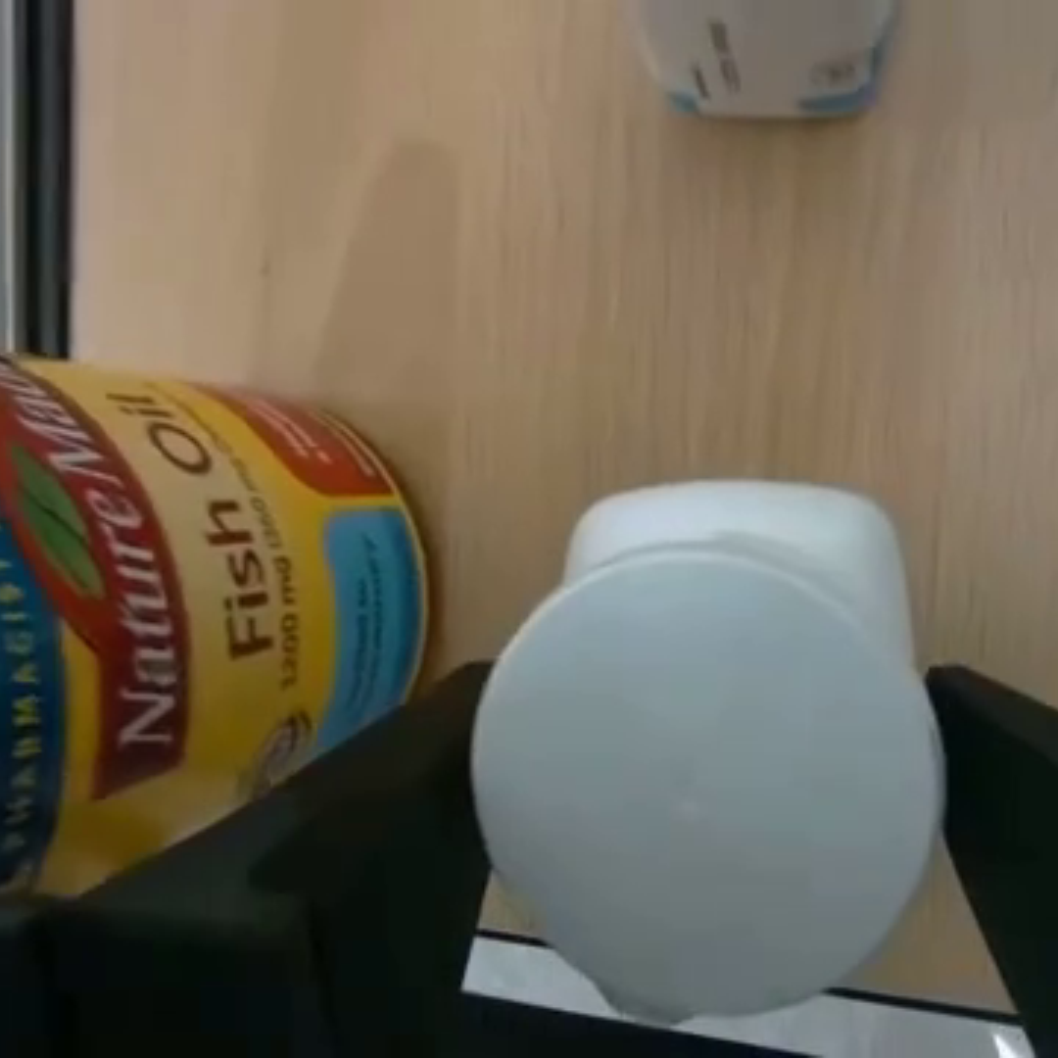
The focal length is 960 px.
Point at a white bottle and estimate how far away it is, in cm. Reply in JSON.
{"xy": [750, 57], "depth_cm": 14.8}
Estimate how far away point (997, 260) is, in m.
0.162
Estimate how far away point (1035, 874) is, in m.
0.082
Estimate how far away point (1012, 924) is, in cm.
8.6
